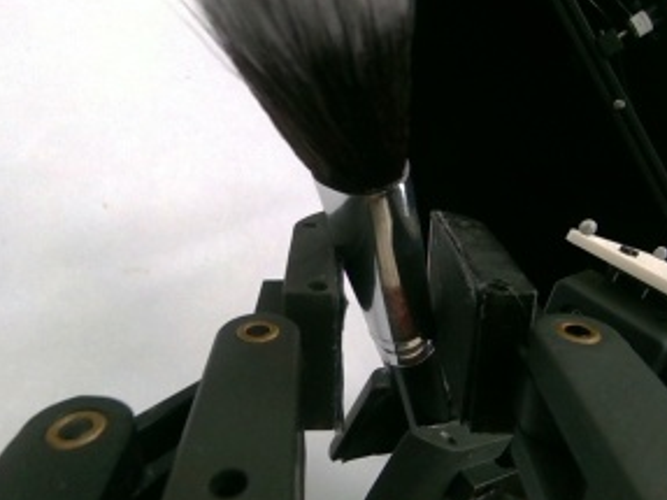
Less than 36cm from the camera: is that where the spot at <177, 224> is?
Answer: Yep.
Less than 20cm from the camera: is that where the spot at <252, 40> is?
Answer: Yep.
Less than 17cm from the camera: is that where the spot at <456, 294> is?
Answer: Yep.
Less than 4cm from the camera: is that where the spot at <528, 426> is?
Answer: Nope.
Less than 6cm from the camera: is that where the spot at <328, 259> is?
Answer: Nope.
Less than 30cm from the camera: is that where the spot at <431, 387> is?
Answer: Yep.
